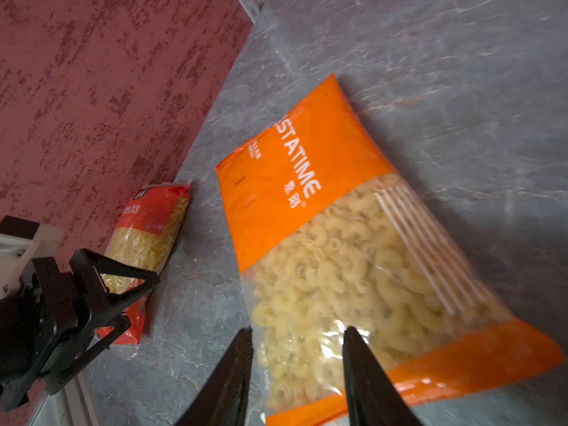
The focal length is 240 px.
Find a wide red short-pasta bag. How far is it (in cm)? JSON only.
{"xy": [348, 256], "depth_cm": 17.7}
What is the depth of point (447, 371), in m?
0.136
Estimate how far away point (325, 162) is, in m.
0.209
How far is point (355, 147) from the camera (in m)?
0.202
